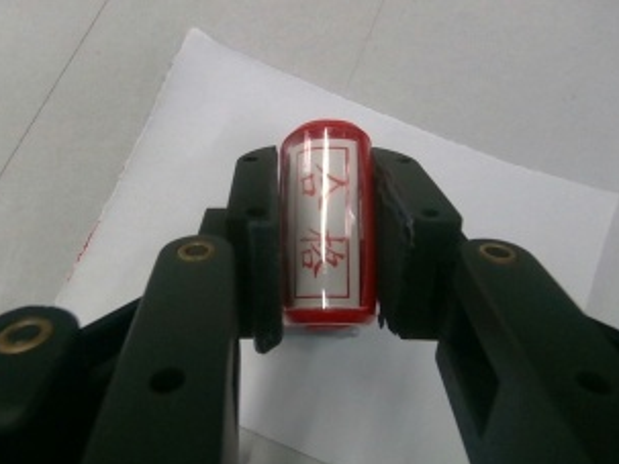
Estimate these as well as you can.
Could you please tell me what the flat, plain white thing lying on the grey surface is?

A sheet of paper.

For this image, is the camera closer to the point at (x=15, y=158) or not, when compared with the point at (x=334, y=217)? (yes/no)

no

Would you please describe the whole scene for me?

A dark gripper with two jaws reaches in from the bottom of the view and holds a small red object with a clear cover and a white label bearing red Chinese characters. Beneath it is a white sheet of paper with a rough left edge. The paper rests on a light grey surface crossed by thin dark lines.

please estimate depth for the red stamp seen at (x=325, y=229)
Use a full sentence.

The distance from the camera to the red stamp seen at (x=325, y=229) is 4.0 inches.

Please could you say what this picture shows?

It shows a dark two-jawed gripper holding a small red item, which looks like a stamp labelled with red Chinese characters, over white paper on a grey surface.

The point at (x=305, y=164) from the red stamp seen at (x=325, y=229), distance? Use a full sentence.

The direct distance between the point at (x=305, y=164) and the red stamp seen at (x=325, y=229) works out to 0.7 inches.

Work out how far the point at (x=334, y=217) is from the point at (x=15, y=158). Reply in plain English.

Straight-line distance, the point at (x=334, y=217) to the point at (x=15, y=158): 4.3 inches.

